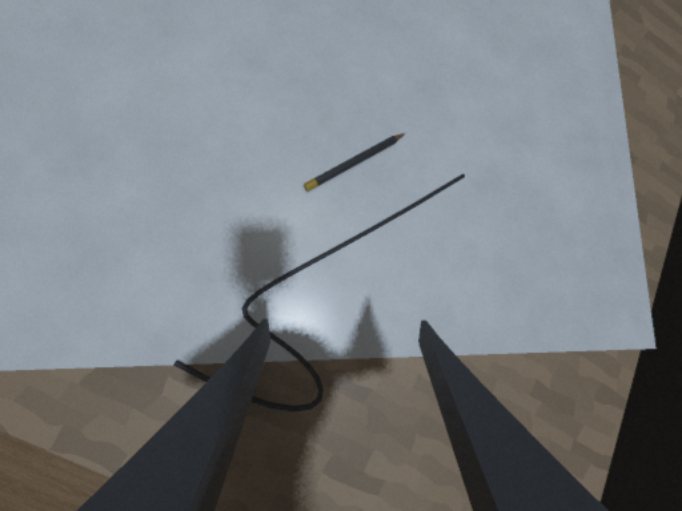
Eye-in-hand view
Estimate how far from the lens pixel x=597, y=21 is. 33.7 centimeters
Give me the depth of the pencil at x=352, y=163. 25.0 centimeters
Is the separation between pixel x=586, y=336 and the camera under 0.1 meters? nope
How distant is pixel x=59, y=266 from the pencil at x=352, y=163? 22.6 centimeters
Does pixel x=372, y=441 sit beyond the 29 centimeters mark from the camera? nope
